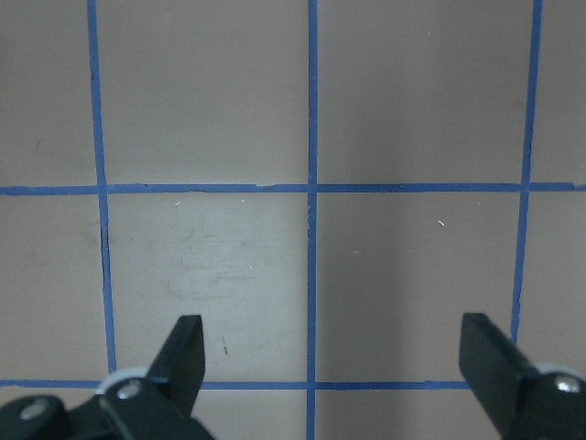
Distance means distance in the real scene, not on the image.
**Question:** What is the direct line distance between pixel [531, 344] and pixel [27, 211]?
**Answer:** roughly 60.5 cm

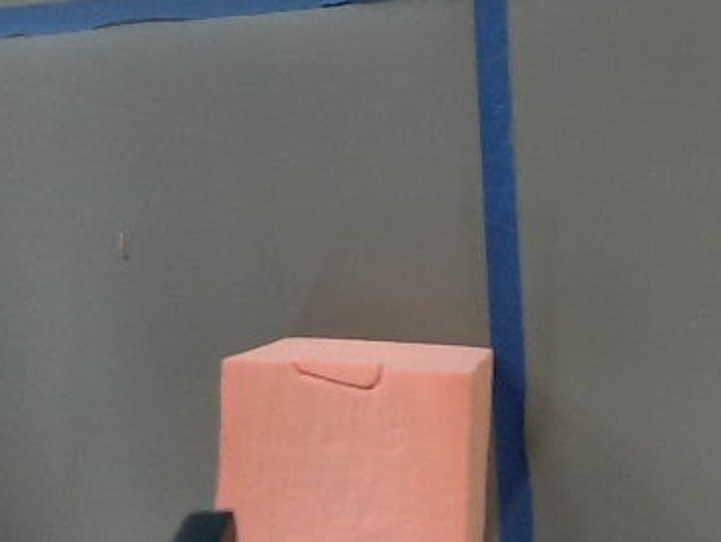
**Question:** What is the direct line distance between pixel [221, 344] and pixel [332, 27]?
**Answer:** roughly 10.0 cm

